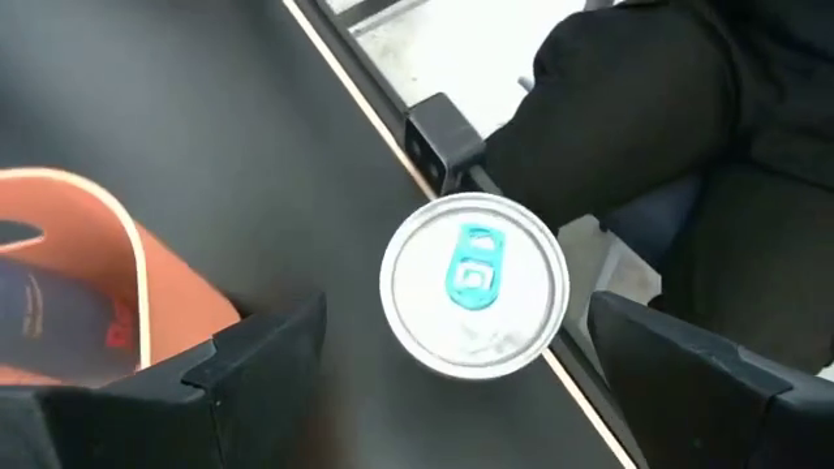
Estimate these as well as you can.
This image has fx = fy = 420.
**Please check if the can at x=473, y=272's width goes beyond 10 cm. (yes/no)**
no

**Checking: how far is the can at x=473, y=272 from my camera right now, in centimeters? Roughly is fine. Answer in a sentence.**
The distance from the camera to the can at x=473, y=272 comes out to 11 cm.

